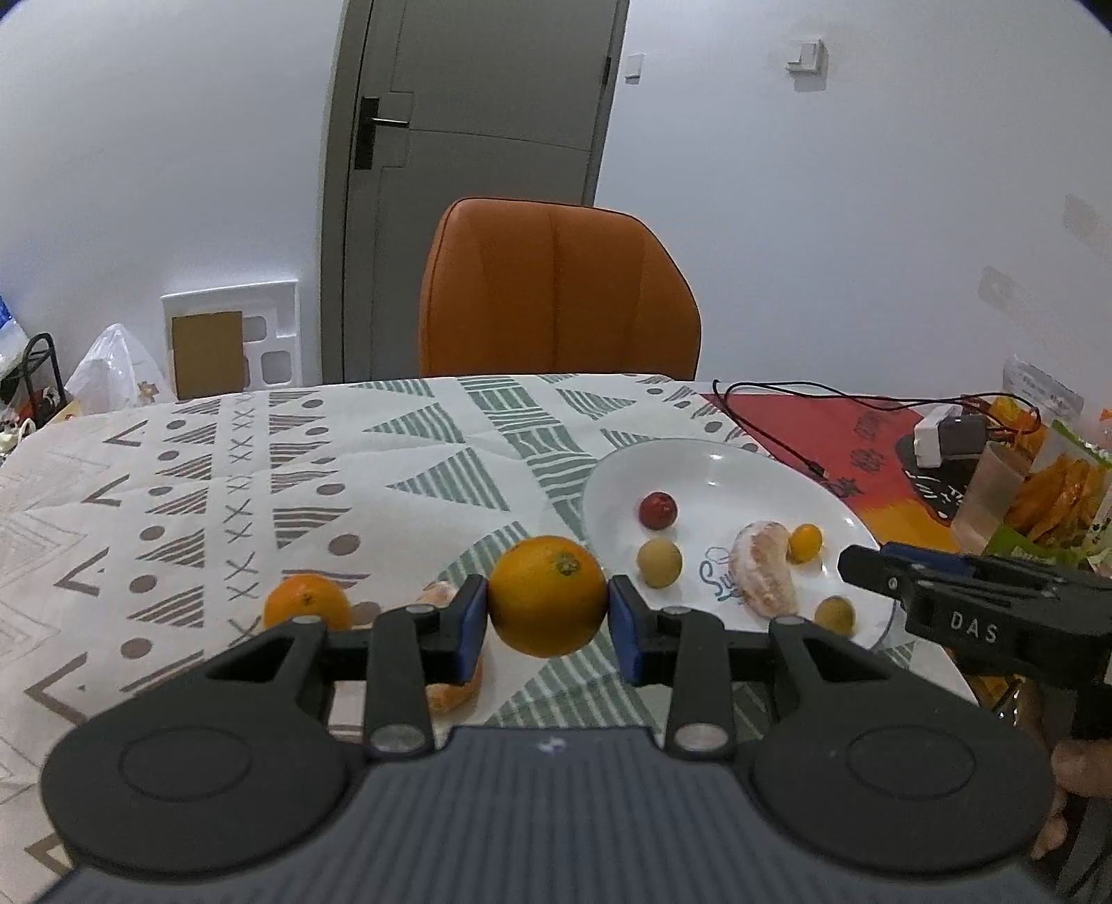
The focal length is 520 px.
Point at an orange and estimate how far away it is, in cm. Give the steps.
Location: (548, 595)
Edge pixels: (546, 535), (546, 658)
Size in the image = 658 - 535 = 123 px
Physical size ~ 3.5 cm
Distance = focal length * physical size / size in the image = 520 * 3.5 / 123 = 14.8 cm
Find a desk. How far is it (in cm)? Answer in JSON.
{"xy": [209, 487], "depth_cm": 29.0}
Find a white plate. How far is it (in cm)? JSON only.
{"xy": [696, 466], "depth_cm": 36.1}
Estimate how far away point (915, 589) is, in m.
0.153
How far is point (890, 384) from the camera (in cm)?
76.1
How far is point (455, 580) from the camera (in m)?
0.267
